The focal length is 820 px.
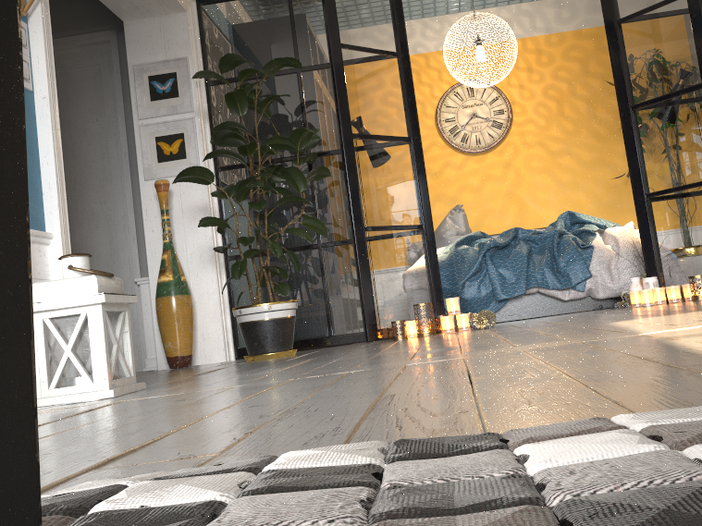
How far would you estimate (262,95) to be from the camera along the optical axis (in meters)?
5.27

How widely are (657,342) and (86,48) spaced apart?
487cm

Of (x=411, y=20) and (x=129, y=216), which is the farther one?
(x=411, y=20)

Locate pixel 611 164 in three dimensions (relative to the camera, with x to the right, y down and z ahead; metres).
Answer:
(2.46, -0.93, 7.58)

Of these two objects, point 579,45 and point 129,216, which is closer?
point 129,216

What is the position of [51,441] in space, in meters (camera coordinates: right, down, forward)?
(-0.52, 0.31, 1.46)

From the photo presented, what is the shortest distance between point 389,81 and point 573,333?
272 centimetres

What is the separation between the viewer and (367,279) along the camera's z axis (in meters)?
4.69

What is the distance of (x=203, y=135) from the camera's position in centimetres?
520

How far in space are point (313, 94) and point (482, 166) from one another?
2.91 m

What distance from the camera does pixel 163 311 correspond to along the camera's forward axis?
480 cm

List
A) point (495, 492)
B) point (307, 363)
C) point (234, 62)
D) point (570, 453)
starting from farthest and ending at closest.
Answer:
1. point (234, 62)
2. point (307, 363)
3. point (570, 453)
4. point (495, 492)

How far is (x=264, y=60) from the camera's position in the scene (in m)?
5.29

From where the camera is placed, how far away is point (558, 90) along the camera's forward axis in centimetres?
768

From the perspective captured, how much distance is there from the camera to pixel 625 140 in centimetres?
499

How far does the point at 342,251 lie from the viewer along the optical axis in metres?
5.16

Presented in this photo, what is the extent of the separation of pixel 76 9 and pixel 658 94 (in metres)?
3.85

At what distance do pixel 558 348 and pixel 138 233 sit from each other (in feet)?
12.7

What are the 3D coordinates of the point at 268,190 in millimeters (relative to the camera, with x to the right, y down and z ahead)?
(-460, -405, 4600)

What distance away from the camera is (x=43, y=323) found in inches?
104

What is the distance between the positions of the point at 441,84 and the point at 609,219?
205 cm

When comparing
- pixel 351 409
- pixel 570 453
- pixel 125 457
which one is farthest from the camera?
pixel 351 409

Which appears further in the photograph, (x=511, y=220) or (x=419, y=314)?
(x=511, y=220)
